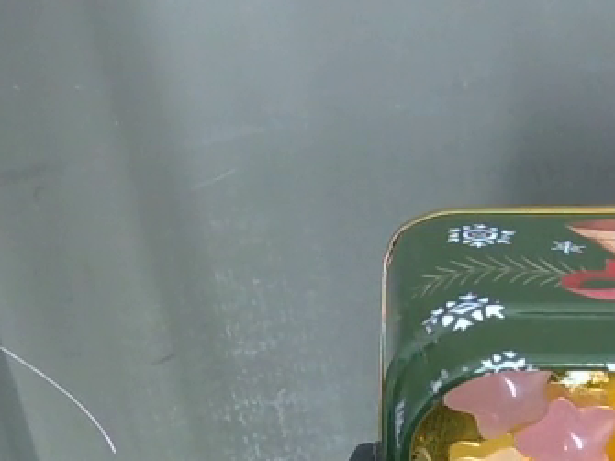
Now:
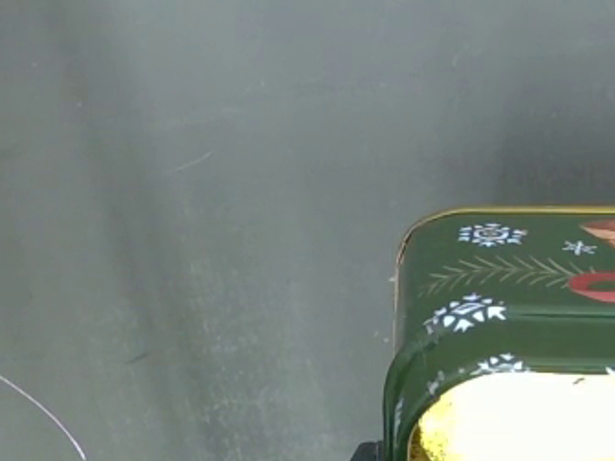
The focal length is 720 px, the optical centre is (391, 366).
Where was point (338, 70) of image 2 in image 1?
[355, 92]
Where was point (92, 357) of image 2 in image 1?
[124, 357]
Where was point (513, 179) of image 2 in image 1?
[521, 195]
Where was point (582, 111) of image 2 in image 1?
[589, 131]
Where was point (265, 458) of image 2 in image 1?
[282, 456]
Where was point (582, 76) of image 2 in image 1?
[589, 98]
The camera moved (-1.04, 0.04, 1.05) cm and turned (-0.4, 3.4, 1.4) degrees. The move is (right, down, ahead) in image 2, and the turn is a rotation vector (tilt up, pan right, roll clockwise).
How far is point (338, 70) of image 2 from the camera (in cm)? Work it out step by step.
In image 1: (355, 92)
Lens distortion: small
Corrected for the turn = (355, 92) rotated by (0.4, -3.4, -1.4) degrees = (305, 86)
Shift in x = 305 - 338 = -33 px
Pixels from centre = 305 - 391 = -86 px
Depth = (focal length * move right - pixels from centre * move ahead) / shift = (720 * (-1.04) - (-86) * 1.05) / (-33) = (-748.8 - (-90.3)) / (-33) = -658.5 / (-33) = 20.0 cm
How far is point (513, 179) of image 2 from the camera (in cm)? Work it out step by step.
In image 1: (521, 195)
Lens distortion: small
Corrected for the turn = (521, 195) rotated by (0.4, -3.4, -1.4) degrees = (473, 189)
Shift in x = 473 - 513 = -40 px
Pixels from centre = 473 - 391 = 82 px
Depth = (focal length * move right - pixels from centre * move ahead) / shift = (720 * (-1.04) - 82 * 1.05) / (-40) = (-748.8 - 86.1) / (-40) = -834.9 / (-40) = 20.9 cm
